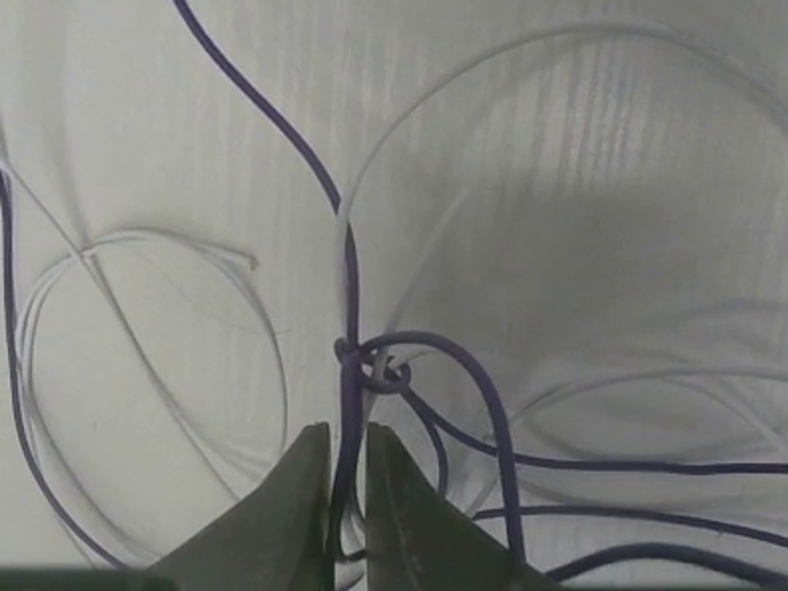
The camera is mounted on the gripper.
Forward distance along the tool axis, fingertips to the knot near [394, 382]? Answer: 2.5 cm.
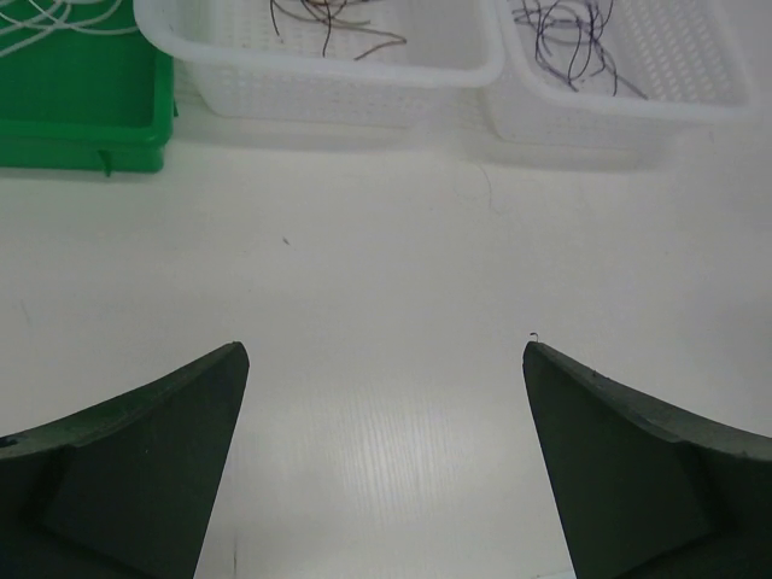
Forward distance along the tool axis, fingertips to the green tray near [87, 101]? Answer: 27.4 cm.
